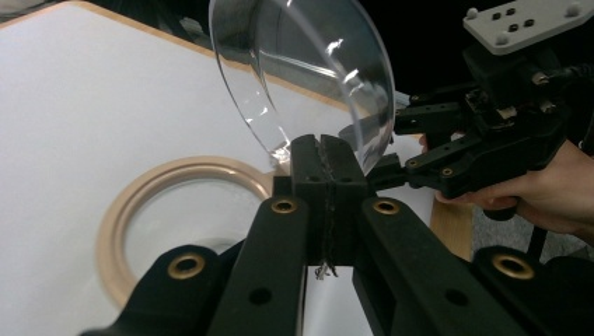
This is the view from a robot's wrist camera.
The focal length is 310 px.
Depth estimate for the surface at 73,83, please.
That's 30.7 centimeters.

The surface at 506,56 — depth?
Maybe 16.2 centimeters.

Along the viewing direction, how far away is the surface at 59,112?
That's 27.9 centimeters.

Say the depth of the surface at 336,179.
Around 8.8 centimeters.

Hey, which is nearer the camera, the surface at 91,73 or the surface at 53,154?
It looks like the surface at 53,154 is nearer.

Estimate how far the surface at 53,154 lies from the surface at 528,151 in the physical scene.
I get 34.3 centimeters.

Is the surface at 528,151 less than 7.2 centimeters out from the lens? (Y/N)
N

